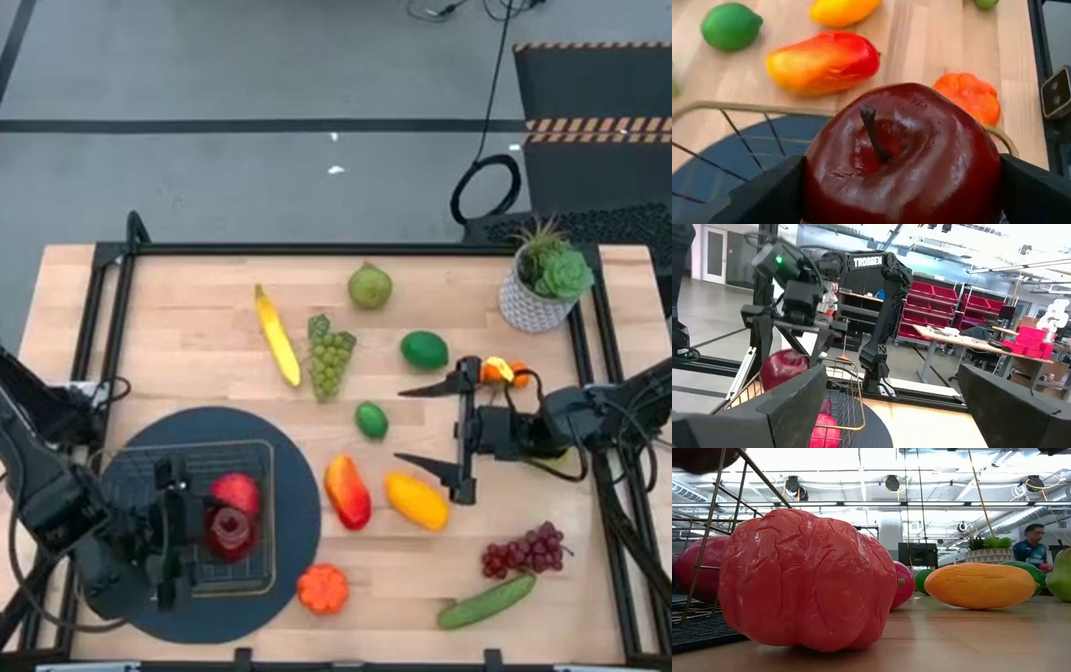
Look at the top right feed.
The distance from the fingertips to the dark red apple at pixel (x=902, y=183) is 29 millimeters.
